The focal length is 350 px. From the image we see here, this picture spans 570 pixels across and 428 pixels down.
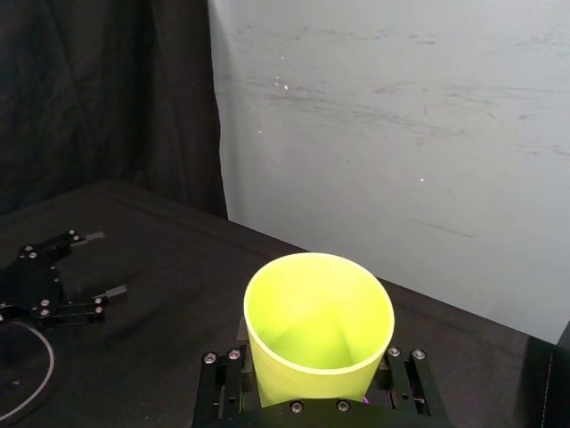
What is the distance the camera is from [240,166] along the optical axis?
95.2 cm

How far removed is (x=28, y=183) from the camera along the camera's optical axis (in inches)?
26.59

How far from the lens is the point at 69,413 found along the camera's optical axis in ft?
1.076

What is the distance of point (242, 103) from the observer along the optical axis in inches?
33.61

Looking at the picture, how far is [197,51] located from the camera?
2.428ft

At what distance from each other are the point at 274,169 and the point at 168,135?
0.268m

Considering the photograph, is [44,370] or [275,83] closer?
[44,370]

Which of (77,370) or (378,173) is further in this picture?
(378,173)

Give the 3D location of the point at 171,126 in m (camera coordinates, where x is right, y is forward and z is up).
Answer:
(-0.278, 0.832, 0.222)

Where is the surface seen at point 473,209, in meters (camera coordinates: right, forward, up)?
(0.331, 0.623, 0.019)

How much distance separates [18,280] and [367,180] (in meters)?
0.599

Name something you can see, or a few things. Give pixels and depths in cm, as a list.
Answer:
- yellow-green cup (319, 325): 17.3 cm

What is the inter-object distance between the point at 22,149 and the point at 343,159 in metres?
0.619

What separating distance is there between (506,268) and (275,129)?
0.556 m

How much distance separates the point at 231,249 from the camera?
55.6 cm

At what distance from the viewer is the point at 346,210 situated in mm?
797

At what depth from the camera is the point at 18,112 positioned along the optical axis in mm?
621

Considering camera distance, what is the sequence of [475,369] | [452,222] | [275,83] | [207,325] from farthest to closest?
[275,83] → [452,222] → [207,325] → [475,369]
